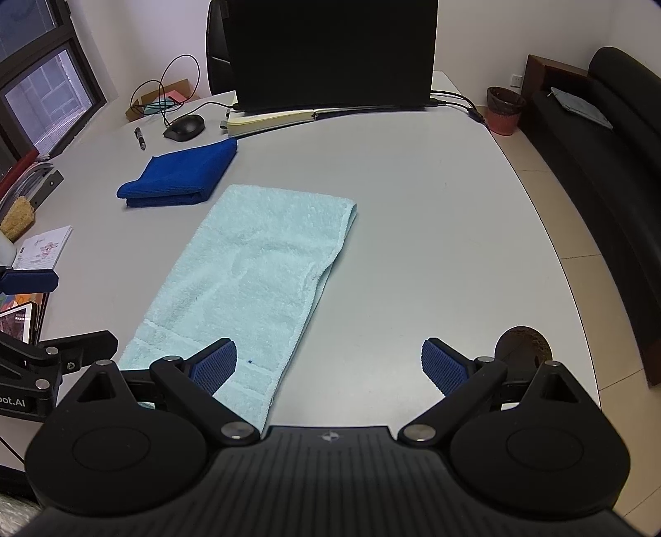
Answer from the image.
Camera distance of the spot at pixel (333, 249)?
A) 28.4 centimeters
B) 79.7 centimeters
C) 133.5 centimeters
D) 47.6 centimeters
A)

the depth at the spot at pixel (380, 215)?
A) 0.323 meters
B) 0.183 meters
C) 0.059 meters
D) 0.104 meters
A)

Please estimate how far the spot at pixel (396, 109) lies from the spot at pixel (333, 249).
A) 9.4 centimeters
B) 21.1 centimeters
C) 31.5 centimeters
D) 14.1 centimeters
C)

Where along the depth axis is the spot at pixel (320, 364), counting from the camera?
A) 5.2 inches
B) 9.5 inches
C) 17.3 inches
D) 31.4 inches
B)

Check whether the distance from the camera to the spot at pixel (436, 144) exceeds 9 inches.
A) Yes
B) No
A)

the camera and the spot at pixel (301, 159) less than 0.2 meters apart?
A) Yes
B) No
B)

